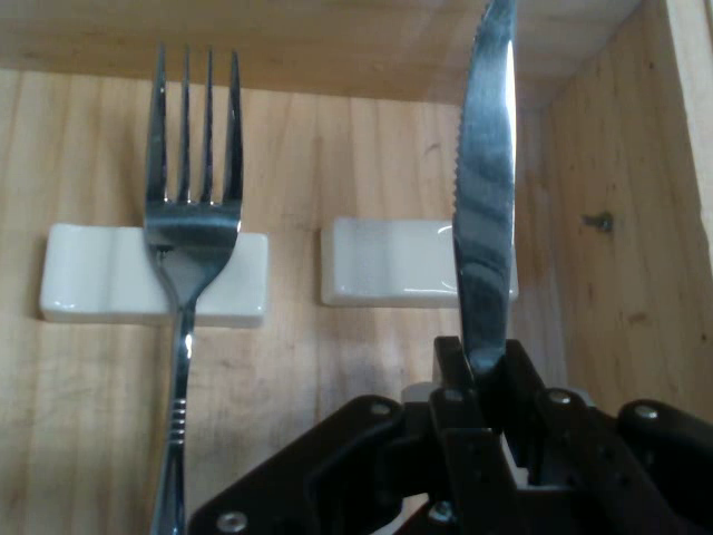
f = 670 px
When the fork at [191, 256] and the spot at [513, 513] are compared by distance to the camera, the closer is the spot at [513, 513].
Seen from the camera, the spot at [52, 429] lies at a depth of 235 millimeters.
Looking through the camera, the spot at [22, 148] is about 262 millimeters away.
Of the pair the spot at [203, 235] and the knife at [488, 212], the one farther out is the spot at [203, 235].
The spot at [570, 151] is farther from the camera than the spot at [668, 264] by 62 millimeters.
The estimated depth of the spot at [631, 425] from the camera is 133 millimeters.
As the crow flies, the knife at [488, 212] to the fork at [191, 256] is 117 millimeters.
